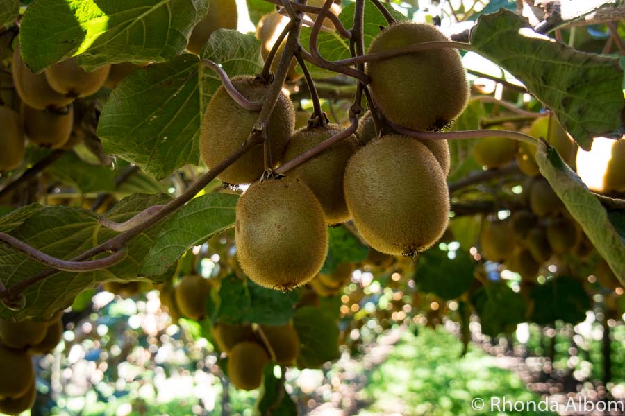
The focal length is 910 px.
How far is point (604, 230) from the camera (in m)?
0.432
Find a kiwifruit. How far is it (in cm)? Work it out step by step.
Position in the image: (397, 195)
Endpoints: (379, 139), (415, 252)
Size in pixels = √((415 − 379)² + (252 − 139)²) = 119 px
Actual size ≈ 6.1 cm
Depth = focal length × actual size / size in pixels = 910 × 6.1 / 119 = 46.6 cm
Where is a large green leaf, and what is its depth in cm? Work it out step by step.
Position in the image: (171, 104)
Endpoints: (110, 154), (251, 35)
Size in pixels = √((251 − 110)² + (154 − 35)²) = 185 px
Actual size ≈ 11.5 cm
Depth = focal length × actual size / size in pixels = 910 × 11.5 / 185 = 56.6 cm
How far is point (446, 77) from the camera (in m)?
0.472
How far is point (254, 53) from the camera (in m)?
0.589
